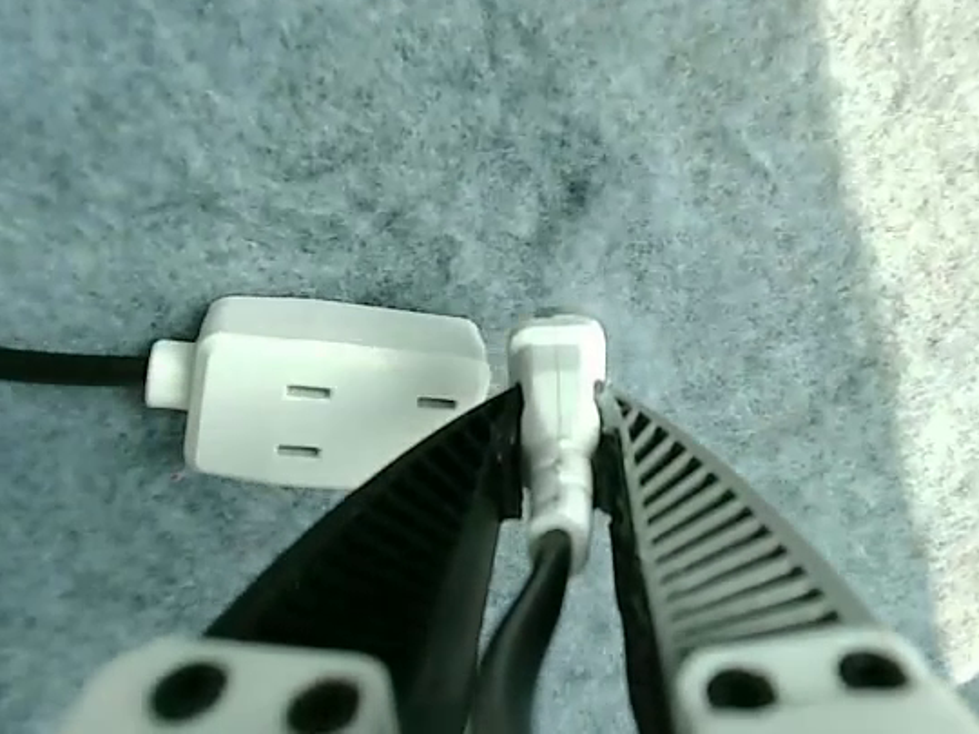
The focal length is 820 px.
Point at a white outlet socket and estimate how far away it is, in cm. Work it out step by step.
Pixel: (336, 390)
Opposite edges: (306, 486), (327, 302)
Apparent size = √((327 − 306)² + (486 − 302)²) = 185 px
Actual size ≈ 3.5 cm
Distance from the camera = focal length × actual size ÷ apparent size = 820 × 3.5 ÷ 185 = 15.5 cm
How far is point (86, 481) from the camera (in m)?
0.149
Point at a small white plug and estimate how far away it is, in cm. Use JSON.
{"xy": [555, 359], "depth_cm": 12.6}
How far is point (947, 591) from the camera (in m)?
0.273
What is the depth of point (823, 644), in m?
0.078
